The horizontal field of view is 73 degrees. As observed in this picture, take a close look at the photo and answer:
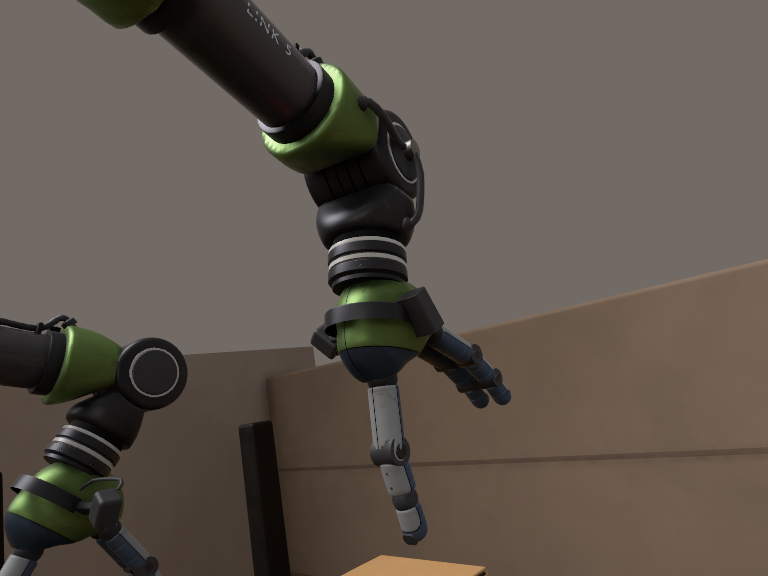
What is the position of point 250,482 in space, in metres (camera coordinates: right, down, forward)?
(-0.241, 0.351, 0.940)

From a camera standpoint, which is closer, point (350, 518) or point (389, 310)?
point (389, 310)

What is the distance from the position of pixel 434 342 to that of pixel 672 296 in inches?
28.88

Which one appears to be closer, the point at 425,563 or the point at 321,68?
the point at 321,68

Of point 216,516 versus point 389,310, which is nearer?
point 389,310

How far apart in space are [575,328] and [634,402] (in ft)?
0.581

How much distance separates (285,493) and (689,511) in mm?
1191

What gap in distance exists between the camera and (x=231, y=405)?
1.675m

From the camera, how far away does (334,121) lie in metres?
0.337

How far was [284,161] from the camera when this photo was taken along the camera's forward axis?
362 mm

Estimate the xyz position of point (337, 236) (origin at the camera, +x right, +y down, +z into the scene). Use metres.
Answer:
(-0.034, -0.038, 0.384)

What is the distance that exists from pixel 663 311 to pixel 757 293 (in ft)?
0.479

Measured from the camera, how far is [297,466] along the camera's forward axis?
166.0cm

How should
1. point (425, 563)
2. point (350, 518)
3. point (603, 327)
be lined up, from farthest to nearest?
point (350, 518) → point (603, 327) → point (425, 563)

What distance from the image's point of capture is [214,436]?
160.7cm

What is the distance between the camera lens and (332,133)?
340mm

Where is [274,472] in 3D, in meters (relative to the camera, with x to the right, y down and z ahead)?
(-0.201, 0.338, 0.954)

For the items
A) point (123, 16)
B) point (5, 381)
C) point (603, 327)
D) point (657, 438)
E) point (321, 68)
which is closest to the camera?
point (123, 16)

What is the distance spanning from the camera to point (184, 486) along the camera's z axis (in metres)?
1.504

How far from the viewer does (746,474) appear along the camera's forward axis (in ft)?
2.848

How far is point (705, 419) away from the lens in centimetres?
91.0

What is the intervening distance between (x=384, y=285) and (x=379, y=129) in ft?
0.374

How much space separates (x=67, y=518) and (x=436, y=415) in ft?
3.139
